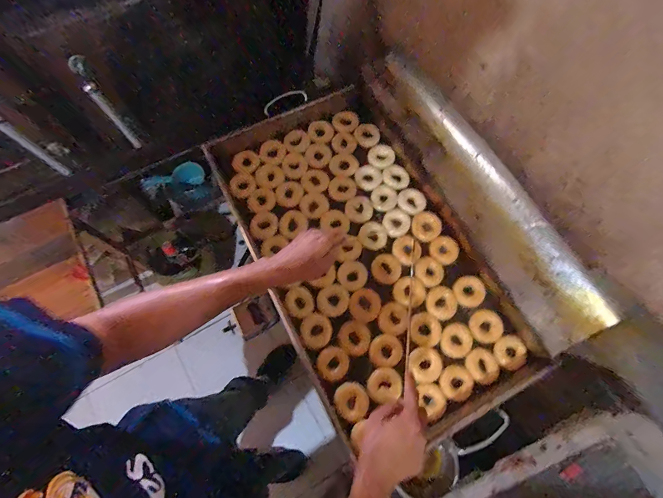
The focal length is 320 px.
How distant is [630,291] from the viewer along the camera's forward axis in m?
0.62

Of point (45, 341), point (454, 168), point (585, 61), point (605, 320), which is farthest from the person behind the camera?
point (454, 168)

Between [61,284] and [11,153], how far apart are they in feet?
1.46

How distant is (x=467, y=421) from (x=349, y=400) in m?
0.24

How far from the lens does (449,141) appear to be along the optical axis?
0.82 meters

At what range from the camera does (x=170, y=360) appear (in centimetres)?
84.9

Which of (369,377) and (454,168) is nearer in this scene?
(369,377)

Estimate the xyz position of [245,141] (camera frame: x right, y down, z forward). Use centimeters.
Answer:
(-23.4, -29.4, 88.8)

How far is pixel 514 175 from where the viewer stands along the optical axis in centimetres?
72.5

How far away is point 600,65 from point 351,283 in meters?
0.61

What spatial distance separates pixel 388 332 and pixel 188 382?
0.55 m

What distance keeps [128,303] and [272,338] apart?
52.8 cm

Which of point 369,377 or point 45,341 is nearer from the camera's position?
point 45,341

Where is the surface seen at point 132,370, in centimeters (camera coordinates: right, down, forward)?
(-49.5, 30.2, 80.8)

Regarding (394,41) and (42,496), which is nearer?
(42,496)

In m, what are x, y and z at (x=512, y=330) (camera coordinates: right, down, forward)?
(0.422, 0.190, 0.756)

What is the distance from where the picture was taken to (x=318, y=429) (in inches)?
26.94

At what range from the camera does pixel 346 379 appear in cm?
73.2

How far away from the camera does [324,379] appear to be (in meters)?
0.73

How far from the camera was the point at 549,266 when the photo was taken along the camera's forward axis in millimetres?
722

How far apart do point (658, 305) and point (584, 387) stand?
0.664ft

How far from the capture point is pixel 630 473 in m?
0.66

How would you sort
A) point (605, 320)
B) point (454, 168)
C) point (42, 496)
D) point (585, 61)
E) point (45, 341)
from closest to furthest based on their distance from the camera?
point (42, 496) → point (45, 341) → point (585, 61) → point (605, 320) → point (454, 168)
